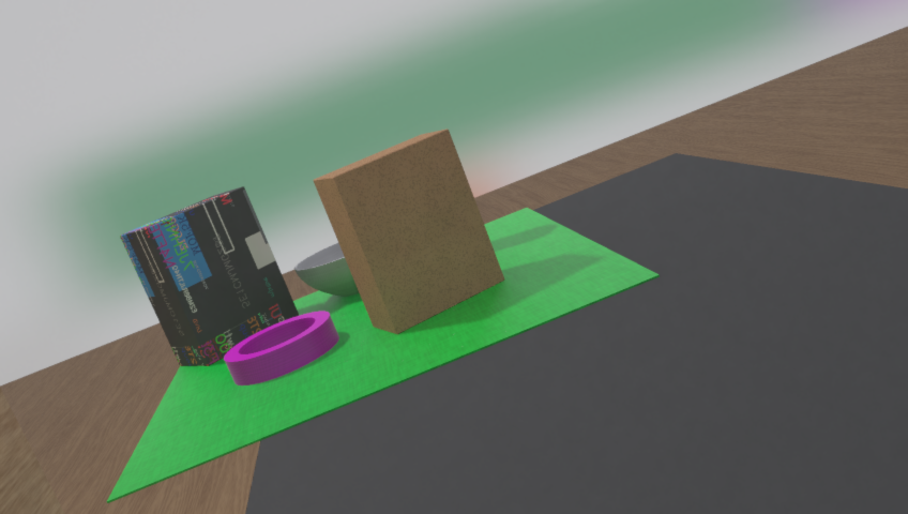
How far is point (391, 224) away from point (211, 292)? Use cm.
approximately 26.6 cm
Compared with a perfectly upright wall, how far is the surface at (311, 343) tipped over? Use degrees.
approximately 0°
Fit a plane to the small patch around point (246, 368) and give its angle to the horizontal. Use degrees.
approximately 90°
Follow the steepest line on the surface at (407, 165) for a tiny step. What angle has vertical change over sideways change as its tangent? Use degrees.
approximately 90°
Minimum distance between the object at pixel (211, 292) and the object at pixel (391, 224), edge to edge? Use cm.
approximately 19.3 cm
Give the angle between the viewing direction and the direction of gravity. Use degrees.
approximately 78°
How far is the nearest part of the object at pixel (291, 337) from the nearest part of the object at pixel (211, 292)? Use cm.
approximately 7.8 cm
